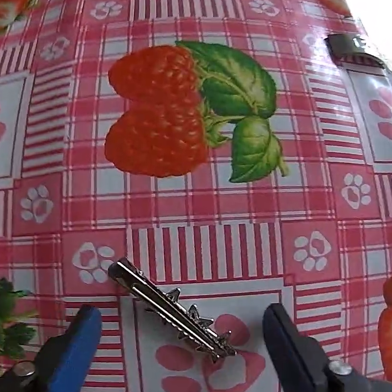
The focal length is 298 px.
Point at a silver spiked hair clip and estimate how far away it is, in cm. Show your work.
Position in the image: (171, 313)
Opposite edges: (115, 262), (232, 355)
Size in pixels = √((232 - 115)² + (355 - 262)²) = 149 px
True size ≈ 6.5 cm
Depth = focal length × true size / size in pixels = 298 × 6.5 / 149 = 13.0 cm
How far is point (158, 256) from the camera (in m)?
0.13
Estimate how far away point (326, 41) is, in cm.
14.0
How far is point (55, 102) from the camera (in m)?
0.14
